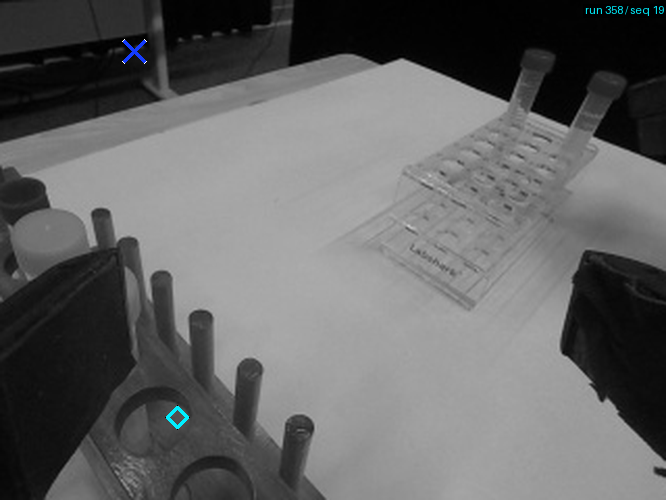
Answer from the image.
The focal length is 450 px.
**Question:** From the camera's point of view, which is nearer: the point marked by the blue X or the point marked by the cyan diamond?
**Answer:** point marked by the cyan diamond

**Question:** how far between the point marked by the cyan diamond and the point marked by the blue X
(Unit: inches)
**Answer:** 93.8

